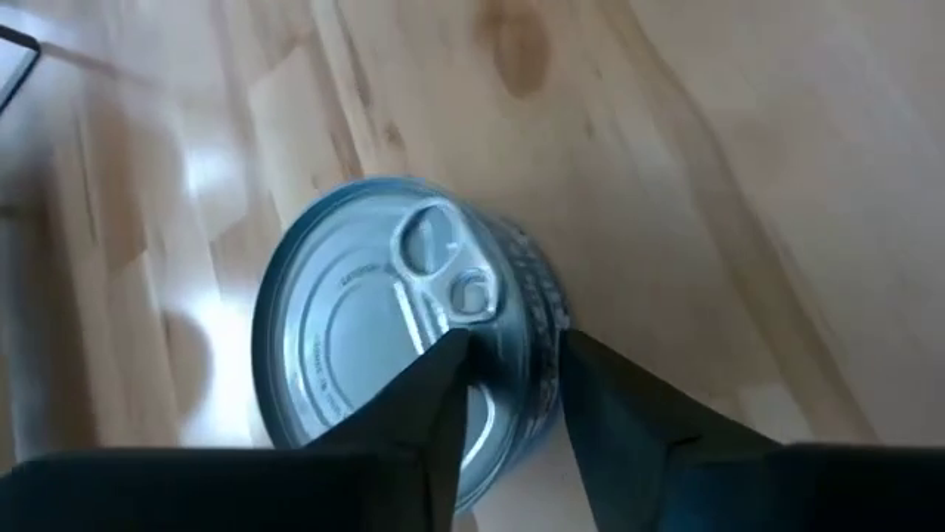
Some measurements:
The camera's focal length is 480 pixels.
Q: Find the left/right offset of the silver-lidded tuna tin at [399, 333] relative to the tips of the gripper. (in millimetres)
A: left by 28 millimetres
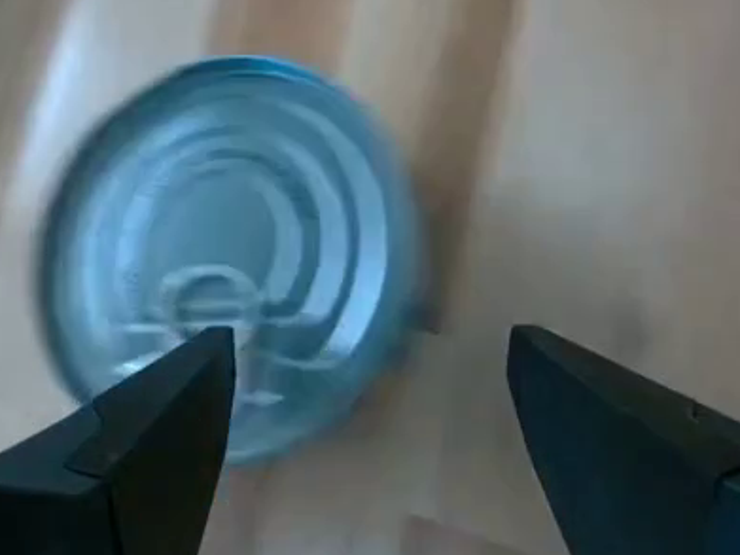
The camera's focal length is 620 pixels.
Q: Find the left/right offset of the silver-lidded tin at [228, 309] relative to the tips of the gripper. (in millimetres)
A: left by 29 millimetres
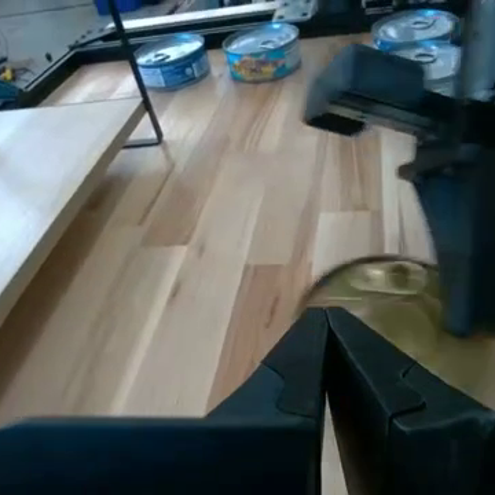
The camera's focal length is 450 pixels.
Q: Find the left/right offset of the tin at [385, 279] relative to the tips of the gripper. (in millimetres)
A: right by 46 millimetres
